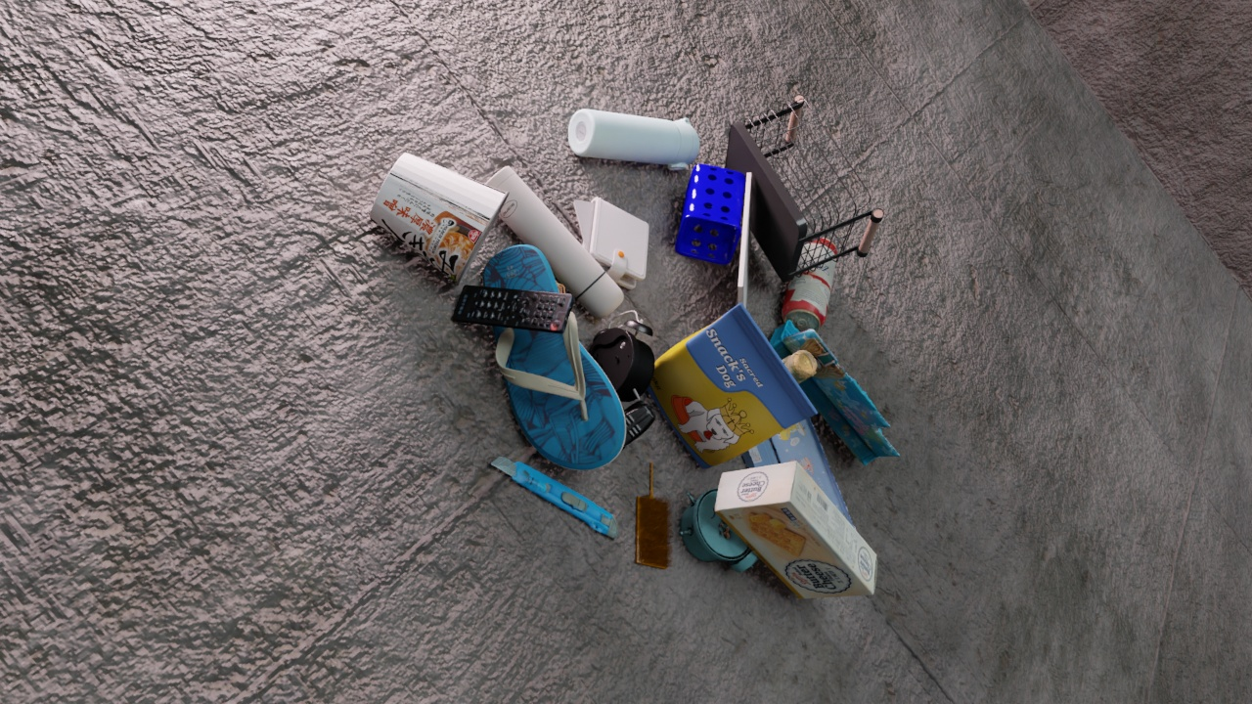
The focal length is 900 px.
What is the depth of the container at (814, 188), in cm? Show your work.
Endpoints: (794, 96), (865, 257)
Physical size ≈ 26.2 cm
Apparent size = √((865 − 794)² + (257 − 96)²) = 176 px
Depth = focal length × physical size ÷ apparent size = 900 × 26.2 ÷ 176 = 134.0 cm
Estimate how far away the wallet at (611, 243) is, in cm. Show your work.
Endpoints: (574, 200), (645, 278)
Physical size ≈ 14.1 cm
Apparent size = √((645 − 574)² + (278 − 200)²) = 105 px
Depth = focal length × physical size ÷ apparent size = 900 × 14.1 ÷ 105 = 120.9 cm
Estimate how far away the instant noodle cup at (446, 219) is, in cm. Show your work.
Endpoints: (380, 185), (483, 241)
Physical size ≈ 13.3 cm
Apparent size = √((483 − 380)² + (241 − 185)²) = 117 px
Depth = focal length × physical size ÷ apparent size = 900 × 13.3 ÷ 117 = 102.3 cm
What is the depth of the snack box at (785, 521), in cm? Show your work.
Endpoints: (741, 469), (855, 595)
Physical size ≈ 20.2 cm
Apparent size = √((855 − 741)² + (595 − 469)²) = 170 px
Depth = focal length × physical size ÷ apparent size = 900 × 20.2 ÷ 170 = 106.9 cm
